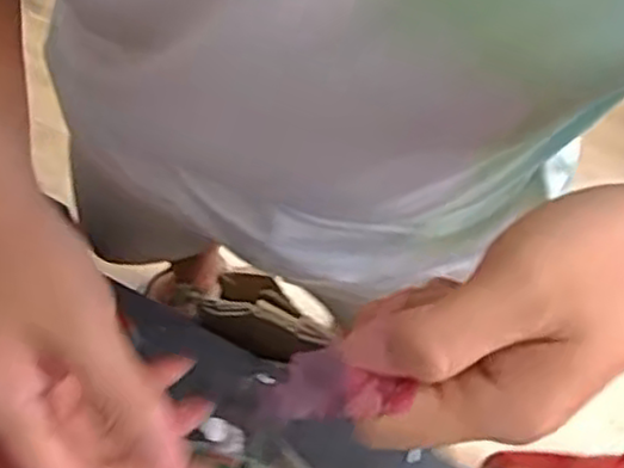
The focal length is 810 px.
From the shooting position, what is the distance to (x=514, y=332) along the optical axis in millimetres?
251

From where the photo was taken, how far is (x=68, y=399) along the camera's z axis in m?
0.31

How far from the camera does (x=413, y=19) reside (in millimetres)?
279

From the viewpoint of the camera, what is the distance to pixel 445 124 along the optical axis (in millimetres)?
340

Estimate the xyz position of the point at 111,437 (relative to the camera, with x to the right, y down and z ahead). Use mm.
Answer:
(-82, 83, 316)

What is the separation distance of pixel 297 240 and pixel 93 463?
268 millimetres

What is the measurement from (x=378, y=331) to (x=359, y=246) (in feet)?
0.93

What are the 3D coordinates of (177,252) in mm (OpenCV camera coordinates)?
(-140, 20, 822)

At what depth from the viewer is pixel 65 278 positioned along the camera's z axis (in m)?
0.30

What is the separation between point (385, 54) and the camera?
11.88 inches

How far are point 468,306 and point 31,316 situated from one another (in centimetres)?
15.6

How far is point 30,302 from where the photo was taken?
0.959 feet

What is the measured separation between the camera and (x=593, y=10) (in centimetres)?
26.8

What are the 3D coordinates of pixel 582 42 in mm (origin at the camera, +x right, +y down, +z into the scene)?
(85, -60, 284)

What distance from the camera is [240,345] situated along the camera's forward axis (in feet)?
3.53
